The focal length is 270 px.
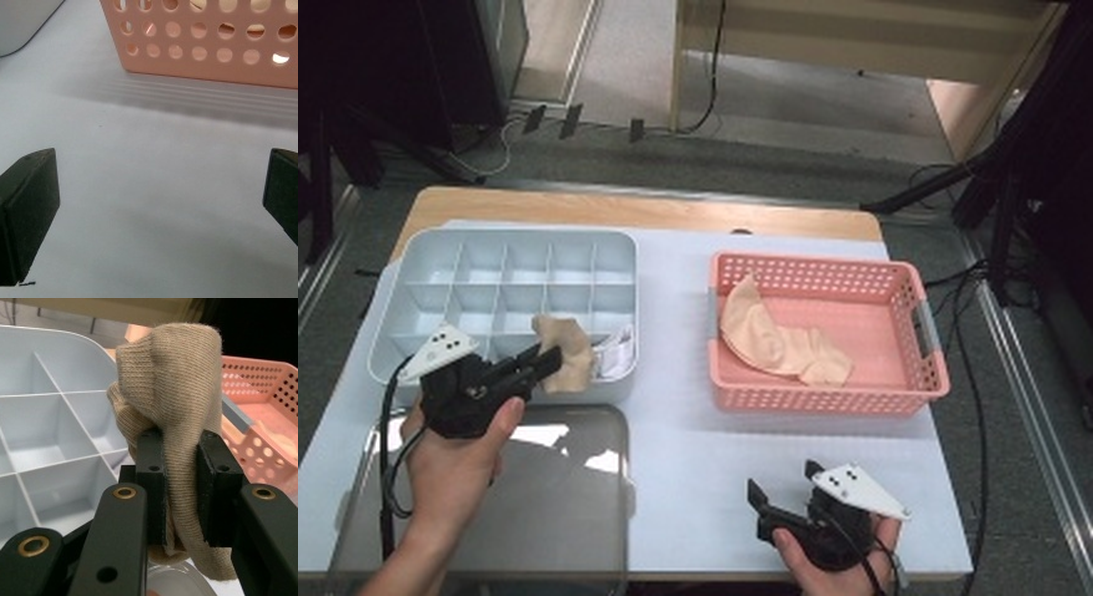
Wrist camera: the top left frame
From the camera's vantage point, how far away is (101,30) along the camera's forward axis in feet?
0.800

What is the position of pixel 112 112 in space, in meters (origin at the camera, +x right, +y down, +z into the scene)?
(-0.024, -0.024, 0.178)

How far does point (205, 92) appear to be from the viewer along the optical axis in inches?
6.90

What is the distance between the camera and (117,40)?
0.175 metres

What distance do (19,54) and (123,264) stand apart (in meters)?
0.214

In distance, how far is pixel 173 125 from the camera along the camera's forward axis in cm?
16.3

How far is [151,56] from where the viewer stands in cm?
17.7

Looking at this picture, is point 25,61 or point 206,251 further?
point 25,61

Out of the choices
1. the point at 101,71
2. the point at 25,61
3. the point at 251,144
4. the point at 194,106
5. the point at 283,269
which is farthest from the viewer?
the point at 25,61

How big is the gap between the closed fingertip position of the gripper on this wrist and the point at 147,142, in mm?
47

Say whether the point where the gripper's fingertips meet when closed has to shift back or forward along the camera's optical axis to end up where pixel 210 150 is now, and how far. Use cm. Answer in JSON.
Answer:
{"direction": "forward", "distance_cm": 3.5}

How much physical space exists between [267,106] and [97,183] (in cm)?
10.8

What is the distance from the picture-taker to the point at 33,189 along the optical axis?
77mm

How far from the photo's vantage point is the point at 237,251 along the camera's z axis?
0.116 metres

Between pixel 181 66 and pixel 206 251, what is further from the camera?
pixel 181 66

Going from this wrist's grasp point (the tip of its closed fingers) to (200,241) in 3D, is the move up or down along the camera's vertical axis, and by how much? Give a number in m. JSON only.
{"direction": "down", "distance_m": 0.035}

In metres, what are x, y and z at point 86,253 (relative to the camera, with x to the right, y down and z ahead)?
(-0.029, 0.049, 0.125)

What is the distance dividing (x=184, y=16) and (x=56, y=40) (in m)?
0.148

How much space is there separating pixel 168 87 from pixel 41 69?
11.3cm

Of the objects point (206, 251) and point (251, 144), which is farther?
point (251, 144)

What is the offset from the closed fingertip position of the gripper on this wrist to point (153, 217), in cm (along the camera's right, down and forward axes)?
(-0.3, 2.7, 1.8)

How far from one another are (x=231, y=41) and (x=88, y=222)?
0.124 meters

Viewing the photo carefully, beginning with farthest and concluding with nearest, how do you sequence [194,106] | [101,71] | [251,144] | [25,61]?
[25,61], [101,71], [194,106], [251,144]

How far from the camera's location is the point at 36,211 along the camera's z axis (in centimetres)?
7.8

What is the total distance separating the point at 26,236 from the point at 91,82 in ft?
0.491

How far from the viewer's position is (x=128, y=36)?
0.555 ft

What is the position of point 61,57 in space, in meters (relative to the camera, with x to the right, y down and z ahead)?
(-0.075, -0.078, 0.227)
